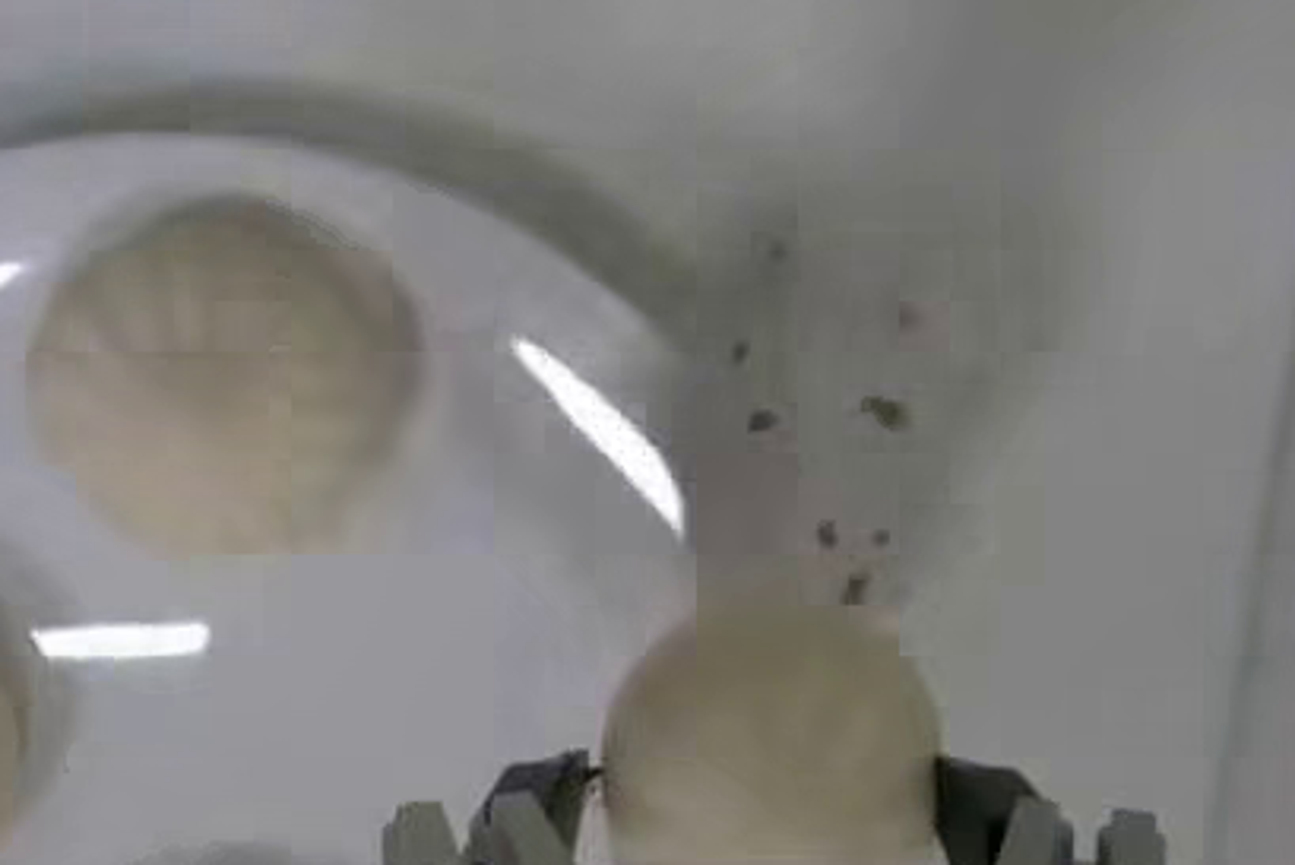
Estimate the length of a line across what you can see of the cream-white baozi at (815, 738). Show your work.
Actual span ~ 7.3 cm
Edges: (603, 738), (938, 738)
Span in the image = 938 - 603 = 335 px
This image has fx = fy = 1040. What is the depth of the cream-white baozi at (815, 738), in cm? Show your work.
Depth = focal length * actual span / span in the image = 1040 * 7.3 / 335 = 22.7 cm
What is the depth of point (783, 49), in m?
0.332
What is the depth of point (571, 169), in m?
0.317
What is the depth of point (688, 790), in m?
0.212
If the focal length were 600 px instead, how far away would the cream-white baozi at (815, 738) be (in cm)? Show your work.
Depth = focal length * actual span / span in the image = 600 * 7.3 / 335 = 13.1 cm
